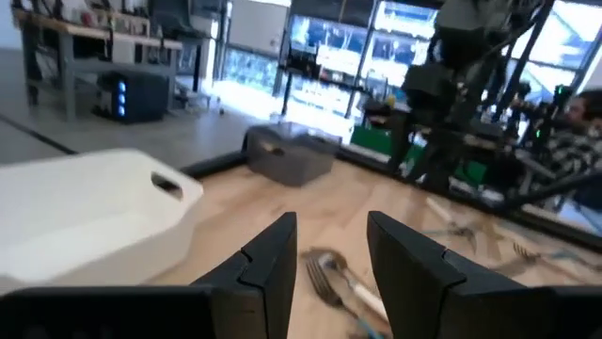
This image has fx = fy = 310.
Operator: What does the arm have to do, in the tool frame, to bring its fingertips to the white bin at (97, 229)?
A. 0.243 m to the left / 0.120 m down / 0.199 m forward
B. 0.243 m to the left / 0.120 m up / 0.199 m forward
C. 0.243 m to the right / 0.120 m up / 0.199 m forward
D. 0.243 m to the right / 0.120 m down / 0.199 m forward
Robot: A
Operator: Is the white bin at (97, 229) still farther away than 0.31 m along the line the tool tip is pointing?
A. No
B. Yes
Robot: A
